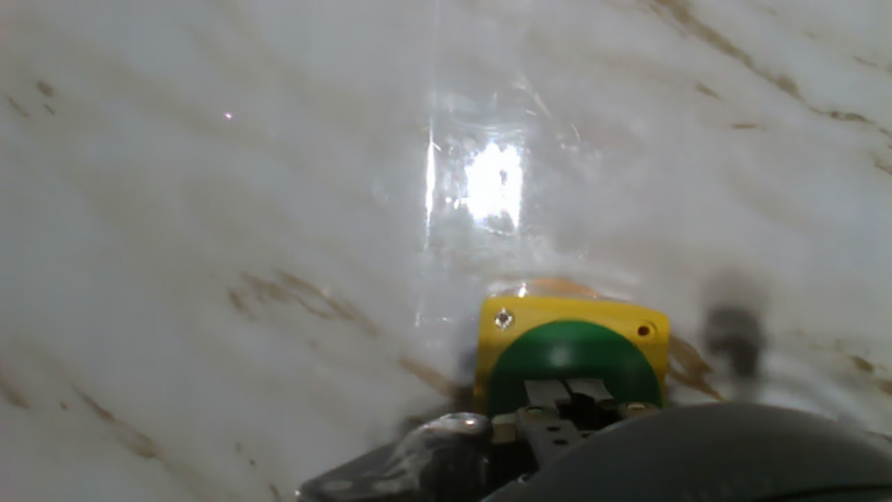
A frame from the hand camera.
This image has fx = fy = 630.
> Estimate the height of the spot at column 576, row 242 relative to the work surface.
Approx. 0 mm
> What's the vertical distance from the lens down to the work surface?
Approx. 303 mm
